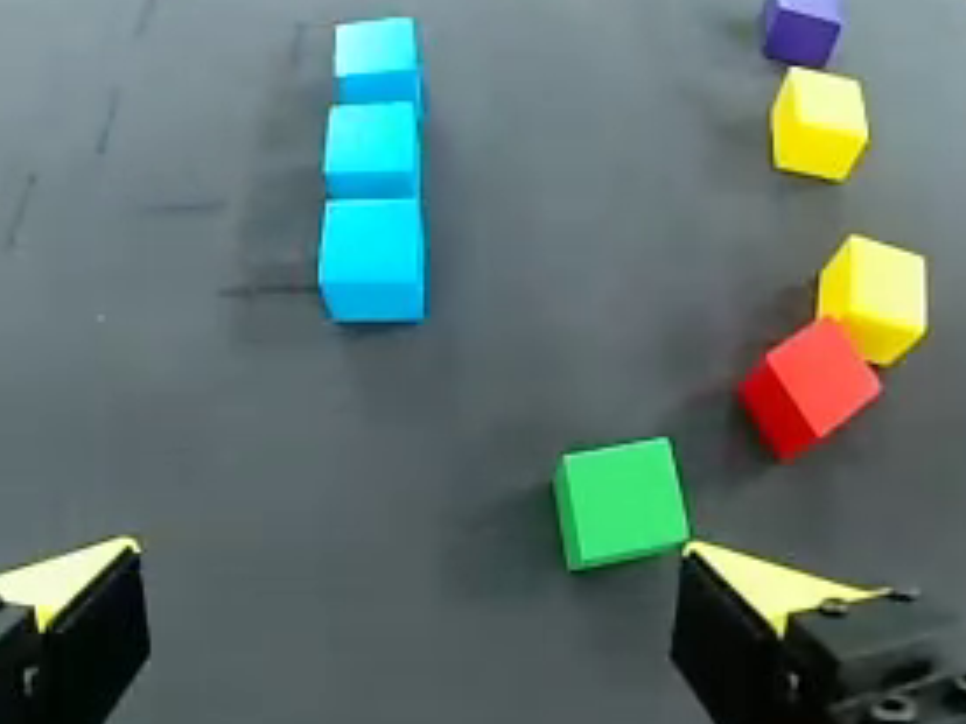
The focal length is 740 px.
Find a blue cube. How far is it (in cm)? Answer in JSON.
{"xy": [369, 236], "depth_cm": 23.0}
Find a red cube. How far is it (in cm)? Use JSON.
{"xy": [813, 382], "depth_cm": 19.3}
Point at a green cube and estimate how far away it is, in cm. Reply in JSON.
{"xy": [621, 494], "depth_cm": 18.6}
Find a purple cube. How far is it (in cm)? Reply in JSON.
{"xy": [806, 5], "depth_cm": 26.5}
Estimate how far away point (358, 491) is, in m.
0.222
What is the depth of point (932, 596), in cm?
18.2
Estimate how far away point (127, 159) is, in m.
0.293
